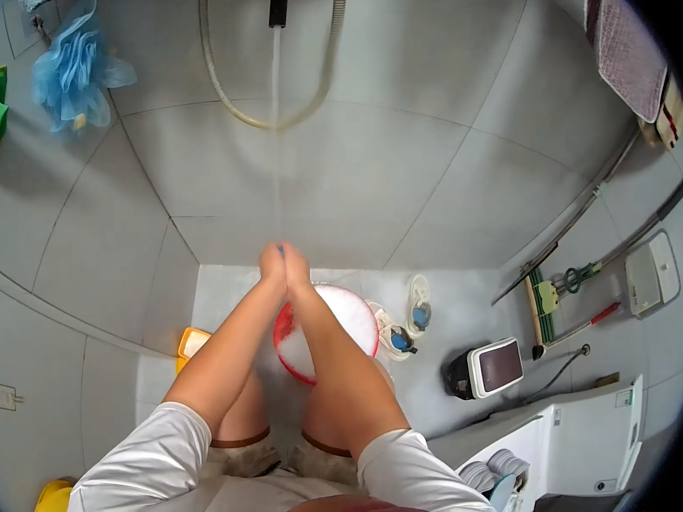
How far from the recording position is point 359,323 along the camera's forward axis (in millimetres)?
886

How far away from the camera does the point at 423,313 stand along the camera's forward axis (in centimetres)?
107.5

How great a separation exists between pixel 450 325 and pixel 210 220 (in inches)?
40.19

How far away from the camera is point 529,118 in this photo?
0.456 m

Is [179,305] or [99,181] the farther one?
[179,305]

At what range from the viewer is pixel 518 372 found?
28.48 inches

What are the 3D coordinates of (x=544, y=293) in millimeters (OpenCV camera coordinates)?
(866, 159, 859)

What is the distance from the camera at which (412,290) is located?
1.050 m

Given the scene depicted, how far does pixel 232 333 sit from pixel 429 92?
58.1 centimetres

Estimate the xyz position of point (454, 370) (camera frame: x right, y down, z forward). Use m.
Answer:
(0.424, 0.412, 0.834)

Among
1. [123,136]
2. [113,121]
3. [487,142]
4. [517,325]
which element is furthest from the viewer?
[517,325]

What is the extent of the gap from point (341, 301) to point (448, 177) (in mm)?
543

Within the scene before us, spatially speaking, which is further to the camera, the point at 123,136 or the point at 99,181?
the point at 123,136

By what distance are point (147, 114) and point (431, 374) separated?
1.216 meters

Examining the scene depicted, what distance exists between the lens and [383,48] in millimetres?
367

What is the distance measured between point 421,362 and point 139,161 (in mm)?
1155

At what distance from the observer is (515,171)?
0.616 metres

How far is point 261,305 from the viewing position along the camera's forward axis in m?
0.425

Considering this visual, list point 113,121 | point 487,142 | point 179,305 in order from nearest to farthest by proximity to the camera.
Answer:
point 113,121 → point 487,142 → point 179,305

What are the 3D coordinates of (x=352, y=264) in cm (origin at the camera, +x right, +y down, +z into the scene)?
(4.5, 3.6, 107.1)

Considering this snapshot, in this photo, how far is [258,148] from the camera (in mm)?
544

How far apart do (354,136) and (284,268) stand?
0.322m

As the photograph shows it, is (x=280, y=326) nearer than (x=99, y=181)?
No
